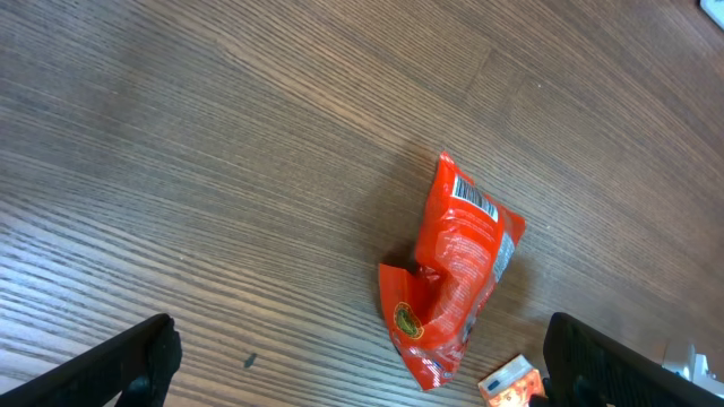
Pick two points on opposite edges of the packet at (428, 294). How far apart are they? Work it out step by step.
Actual span ≈ 13.3 cm
Edges: (400, 354), (479, 191)
Span in pixels = √((479 − 400)² + (354 − 191)²) = 181 px
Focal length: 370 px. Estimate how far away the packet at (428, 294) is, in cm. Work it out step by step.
Depth = focal length × actual span ÷ span in pixels = 370 × 13.3 ÷ 181 = 27.2 cm
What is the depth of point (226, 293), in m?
0.254
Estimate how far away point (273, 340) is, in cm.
27.2
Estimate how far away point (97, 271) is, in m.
0.227
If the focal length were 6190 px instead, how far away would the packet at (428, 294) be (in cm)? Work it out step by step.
Depth = focal length × actual span ÷ span in pixels = 6190 × 13.3 ÷ 181 = 454.8 cm
